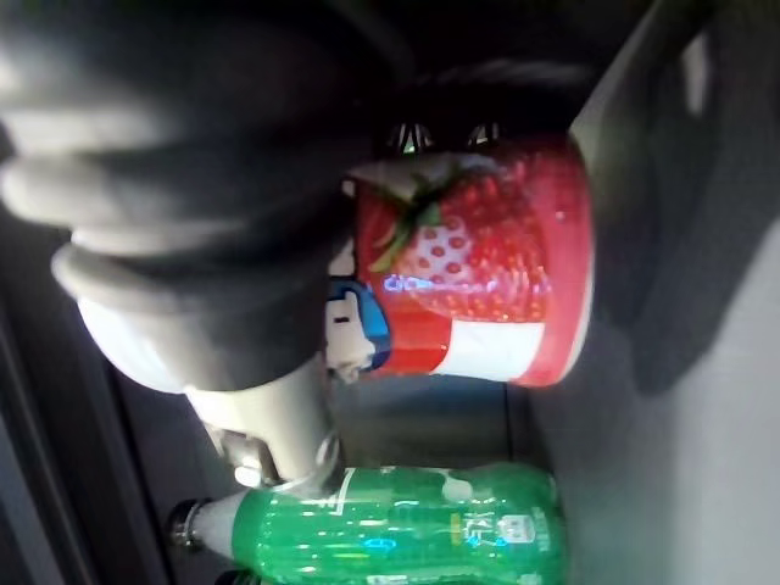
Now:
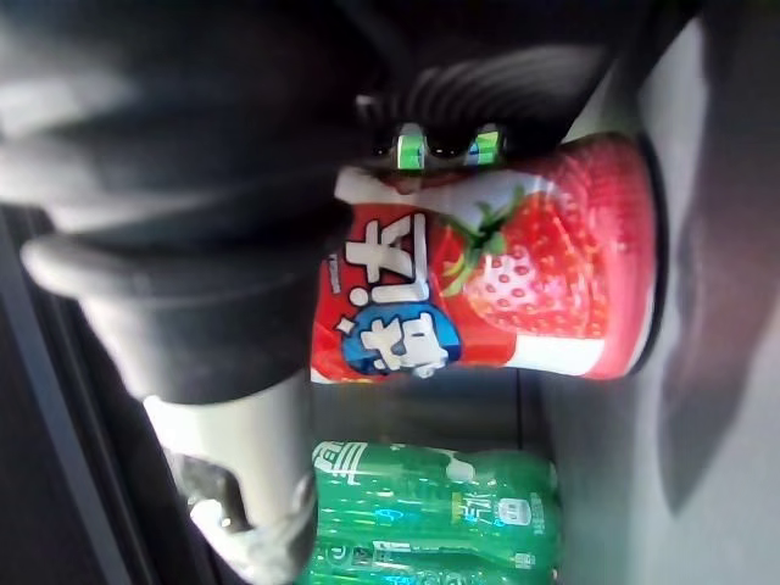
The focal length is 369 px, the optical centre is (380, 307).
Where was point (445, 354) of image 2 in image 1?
moved
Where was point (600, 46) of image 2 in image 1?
on the gripper
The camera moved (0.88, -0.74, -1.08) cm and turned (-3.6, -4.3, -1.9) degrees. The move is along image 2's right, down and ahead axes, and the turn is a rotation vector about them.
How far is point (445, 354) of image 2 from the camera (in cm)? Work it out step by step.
Match in image 1: it moved, so can't triangulate
Depth by eye ≈ 10.5 cm
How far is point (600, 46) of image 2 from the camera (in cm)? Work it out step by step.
Match in image 1: it moves with the camera, so can't triangulate
Depth by eye ≈ 6.1 cm
